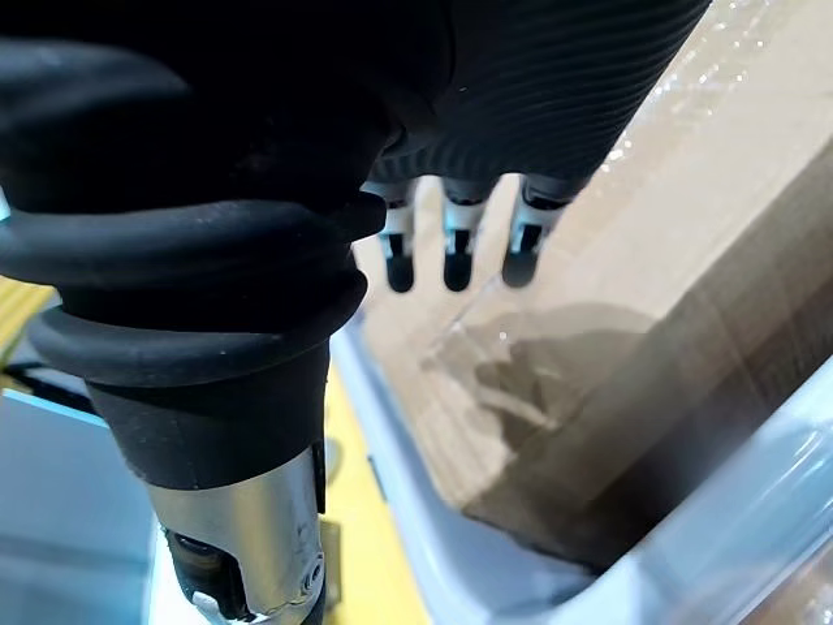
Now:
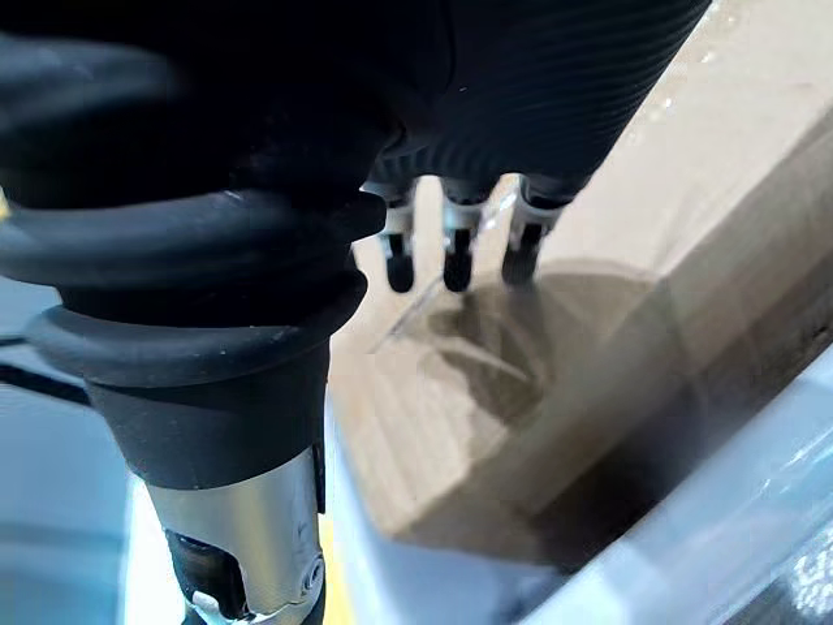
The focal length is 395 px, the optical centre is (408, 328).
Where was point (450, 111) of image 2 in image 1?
on the gripper
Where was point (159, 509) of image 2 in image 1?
on the gripper
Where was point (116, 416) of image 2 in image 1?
on the gripper
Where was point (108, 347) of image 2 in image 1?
on the gripper
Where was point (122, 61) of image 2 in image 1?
on the gripper
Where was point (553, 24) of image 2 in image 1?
on the gripper
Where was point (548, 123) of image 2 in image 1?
on the gripper
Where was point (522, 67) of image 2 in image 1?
on the gripper
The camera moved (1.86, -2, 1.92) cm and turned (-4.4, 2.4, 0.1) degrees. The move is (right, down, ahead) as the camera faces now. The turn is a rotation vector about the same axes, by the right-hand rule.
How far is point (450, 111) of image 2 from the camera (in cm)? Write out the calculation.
In image 1: it moves with the camera, so can't triangulate
Depth ≈ 7.0 cm
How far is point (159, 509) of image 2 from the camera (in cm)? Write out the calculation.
In image 1: it moves with the camera, so can't triangulate
Depth ≈ 6.8 cm
